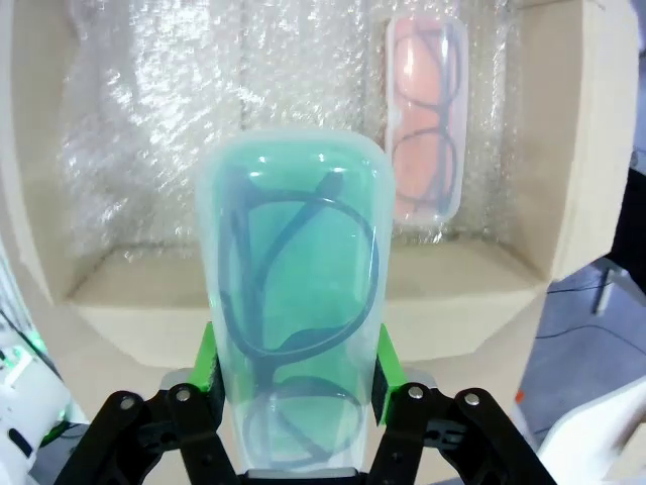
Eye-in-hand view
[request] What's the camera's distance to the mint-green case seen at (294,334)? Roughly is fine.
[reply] It's roughly 11 cm from the lens.
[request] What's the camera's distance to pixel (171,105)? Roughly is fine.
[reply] It's roughly 25 cm from the lens.
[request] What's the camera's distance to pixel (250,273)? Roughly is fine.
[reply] It's roughly 11 cm from the lens.
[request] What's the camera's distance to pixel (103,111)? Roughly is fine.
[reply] It's roughly 23 cm from the lens.
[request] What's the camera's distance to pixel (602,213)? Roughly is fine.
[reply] It's roughly 24 cm from the lens.
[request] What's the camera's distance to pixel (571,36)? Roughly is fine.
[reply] It's roughly 18 cm from the lens.
